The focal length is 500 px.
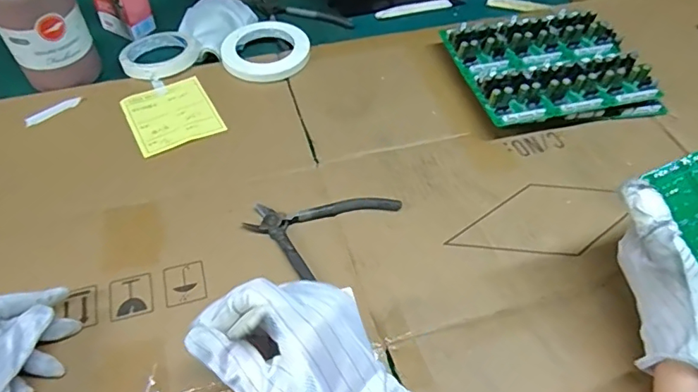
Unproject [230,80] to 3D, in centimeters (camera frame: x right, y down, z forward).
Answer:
(-14.6, -14.2, 60.9)

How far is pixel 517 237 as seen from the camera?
0.490 meters

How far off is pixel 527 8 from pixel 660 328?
52.7cm

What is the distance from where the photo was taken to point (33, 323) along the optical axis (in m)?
0.367

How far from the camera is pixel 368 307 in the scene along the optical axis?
43.8 centimetres

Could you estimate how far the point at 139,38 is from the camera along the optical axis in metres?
0.651

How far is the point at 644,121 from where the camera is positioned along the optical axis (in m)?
0.591

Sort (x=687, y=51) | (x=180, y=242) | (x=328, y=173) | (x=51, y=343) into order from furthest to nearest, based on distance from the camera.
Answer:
(x=687, y=51)
(x=328, y=173)
(x=180, y=242)
(x=51, y=343)

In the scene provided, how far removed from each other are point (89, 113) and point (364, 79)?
32.3cm

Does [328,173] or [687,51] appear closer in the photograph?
[328,173]

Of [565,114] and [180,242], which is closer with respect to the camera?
[180,242]

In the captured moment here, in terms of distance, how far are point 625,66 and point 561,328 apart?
330 mm

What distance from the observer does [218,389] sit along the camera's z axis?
387 mm

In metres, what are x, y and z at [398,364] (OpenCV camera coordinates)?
(0.039, 0.136, 0.405)

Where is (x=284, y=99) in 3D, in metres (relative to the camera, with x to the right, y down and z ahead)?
(-0.077, -0.115, 0.588)

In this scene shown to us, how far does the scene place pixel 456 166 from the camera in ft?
1.798

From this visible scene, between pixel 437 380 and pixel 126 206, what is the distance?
335 mm

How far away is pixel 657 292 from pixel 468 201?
194mm

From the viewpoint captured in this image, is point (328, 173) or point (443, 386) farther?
point (328, 173)

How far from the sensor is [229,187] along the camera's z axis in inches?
19.93

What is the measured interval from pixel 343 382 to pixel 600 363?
9.67 inches

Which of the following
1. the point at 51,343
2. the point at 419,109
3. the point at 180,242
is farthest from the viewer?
the point at 419,109

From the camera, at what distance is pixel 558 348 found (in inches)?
16.76
